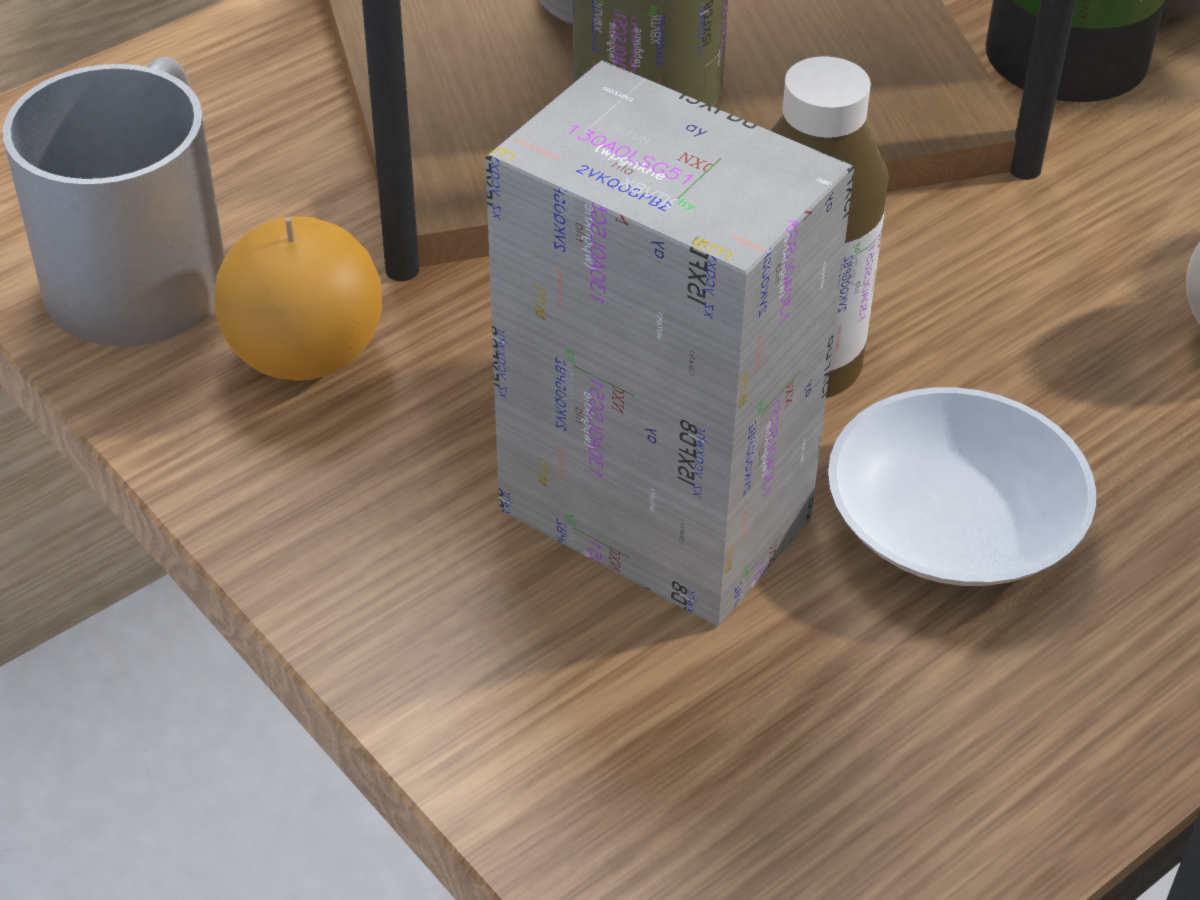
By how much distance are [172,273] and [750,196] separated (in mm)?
276

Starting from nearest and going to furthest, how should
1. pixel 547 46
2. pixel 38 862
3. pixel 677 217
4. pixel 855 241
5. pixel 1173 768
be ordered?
1. pixel 677 217
2. pixel 1173 768
3. pixel 855 241
4. pixel 547 46
5. pixel 38 862

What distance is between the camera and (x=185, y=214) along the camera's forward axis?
79.8 centimetres

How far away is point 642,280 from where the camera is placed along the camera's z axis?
63.9 centimetres

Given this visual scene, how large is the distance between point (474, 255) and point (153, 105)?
0.143 meters

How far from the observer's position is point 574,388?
2.275 ft

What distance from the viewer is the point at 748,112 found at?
0.908 metres

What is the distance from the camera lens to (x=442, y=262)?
33.94 inches

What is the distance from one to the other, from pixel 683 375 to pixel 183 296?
0.256 metres

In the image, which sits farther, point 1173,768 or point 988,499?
point 988,499

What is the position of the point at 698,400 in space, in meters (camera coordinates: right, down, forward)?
(0.031, -0.016, 0.658)

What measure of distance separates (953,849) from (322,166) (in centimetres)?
42.1

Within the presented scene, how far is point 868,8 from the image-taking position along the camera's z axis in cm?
96.4

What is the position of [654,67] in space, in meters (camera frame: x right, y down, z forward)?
(0.023, -0.161, 0.870)

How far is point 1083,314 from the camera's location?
84.4 cm

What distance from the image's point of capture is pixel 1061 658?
2.365 feet

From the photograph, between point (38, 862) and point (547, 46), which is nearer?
point (547, 46)
